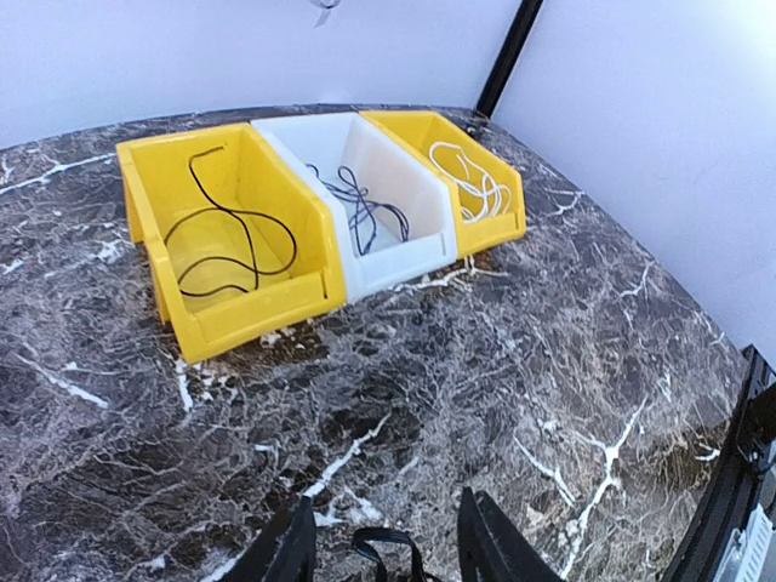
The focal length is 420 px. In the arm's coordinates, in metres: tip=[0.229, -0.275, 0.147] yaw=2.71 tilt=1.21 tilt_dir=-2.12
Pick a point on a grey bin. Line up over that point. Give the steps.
Grey bin: pixel (400, 261)
Spot straight below the gripper: (310, 569)
Offset right in the image ≈ 0.047 m
Offset up in the image ≈ 0.218 m
Image right, in the arm's axes = (cos(yaw), sin(yaw)) = (cos(2.71), sin(2.71)) = (-0.908, 0.418)
Image up, in the arm's axes = (-sin(yaw), cos(yaw)) = (-0.418, -0.908)
Move = offset right × image right + offset up × image up = 0.047 × (-0.908, 0.418) + 0.218 × (-0.418, -0.908) = (-0.134, -0.178) m
Target = tip + move = (0.229, -0.275) + (-0.134, -0.178) = (0.095, -0.453) m
Length of the move = √((-0.134)² + (-0.178)²) = 0.223 m
Lined up to begin with (within 0.02 m)? 0.223 ≥ 0.02, so no
